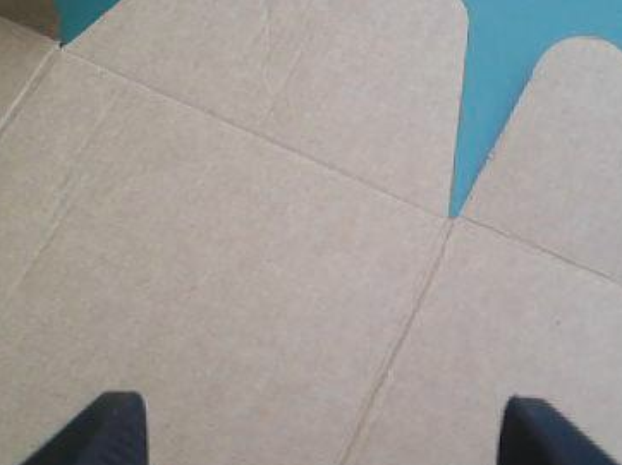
1. What depth would a depth sensor at the camera report for the board @ (282, 342)?
Options: 12.4 inches | 2.7 inches | 5.7 inches
12.4 inches
2. Are the camera and the surface at (528, 464) separated by more than 2 inches?
Options: No | Yes
Yes
3. Guess how far the surface at (535, 203) is from the lens.
Options: 13.2 inches | 9.1 inches | 19.1 inches
13.2 inches
